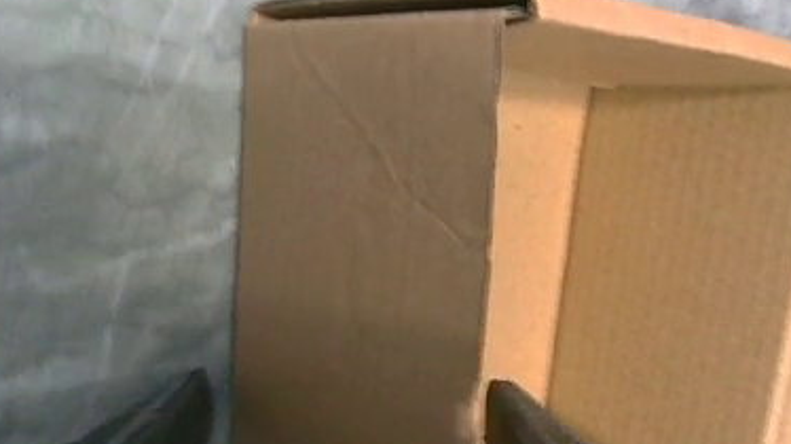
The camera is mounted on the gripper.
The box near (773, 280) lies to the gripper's right.
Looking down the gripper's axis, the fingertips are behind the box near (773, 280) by 2 centimeters.
